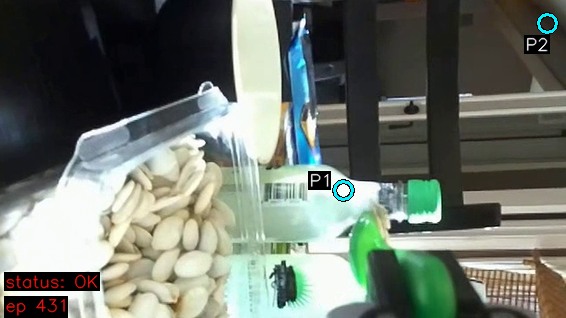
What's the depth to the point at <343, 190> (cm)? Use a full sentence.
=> The distance between the camera and the point at <343, 190> comes out to 38.4 centimetres.
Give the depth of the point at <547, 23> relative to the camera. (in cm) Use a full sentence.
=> The point at <547, 23> sits 482.3 centimetres from the camera.
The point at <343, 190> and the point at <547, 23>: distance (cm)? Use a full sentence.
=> The real-world distance between the point at <343, 190> and the point at <547, 23> is approximately 494.5 centimetres.
